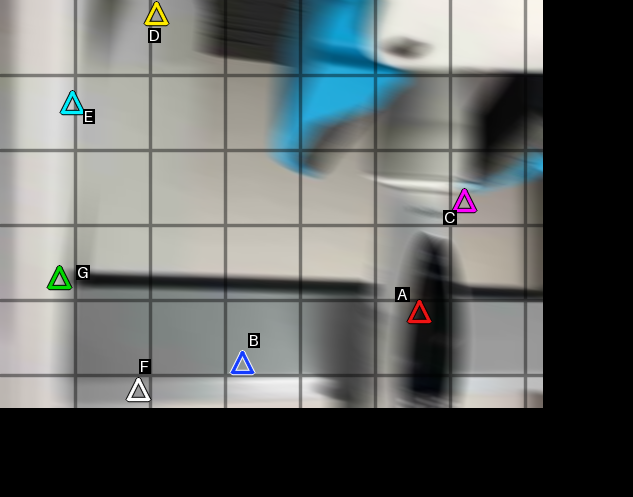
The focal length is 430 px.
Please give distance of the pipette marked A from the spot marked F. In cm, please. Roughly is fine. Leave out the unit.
12
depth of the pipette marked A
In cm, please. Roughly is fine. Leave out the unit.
16
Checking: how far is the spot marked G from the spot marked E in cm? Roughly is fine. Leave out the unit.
6
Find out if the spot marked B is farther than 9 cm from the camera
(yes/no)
Yes
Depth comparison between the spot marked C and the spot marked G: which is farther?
spot marked C
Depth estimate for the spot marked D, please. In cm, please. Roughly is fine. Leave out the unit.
34
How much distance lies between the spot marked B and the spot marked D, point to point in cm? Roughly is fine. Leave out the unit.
28
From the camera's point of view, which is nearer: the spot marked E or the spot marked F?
spot marked E
